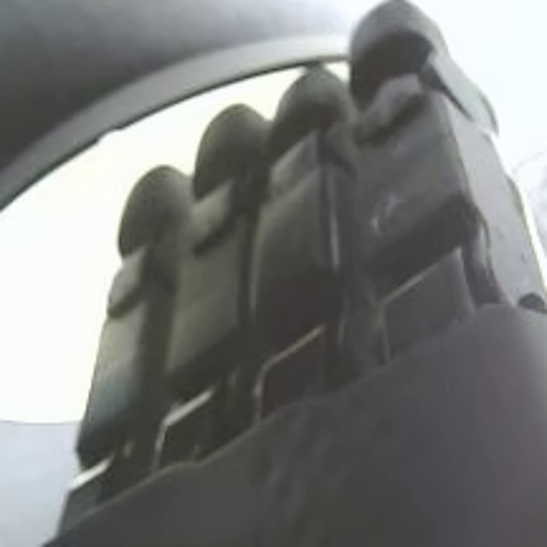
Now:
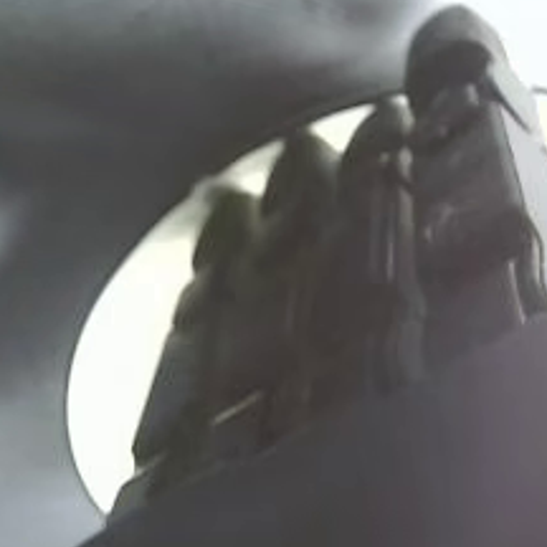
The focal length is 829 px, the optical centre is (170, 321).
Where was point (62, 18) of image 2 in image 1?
out of view
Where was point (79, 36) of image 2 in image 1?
out of view
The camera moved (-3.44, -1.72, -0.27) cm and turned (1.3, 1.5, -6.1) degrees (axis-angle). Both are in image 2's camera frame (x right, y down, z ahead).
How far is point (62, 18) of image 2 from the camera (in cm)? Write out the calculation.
Match in image 1: out of view, so can't triangulate
Depth ~ 14.7 cm
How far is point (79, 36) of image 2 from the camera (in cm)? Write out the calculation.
Match in image 1: out of view, so can't triangulate
Depth ~ 15.3 cm
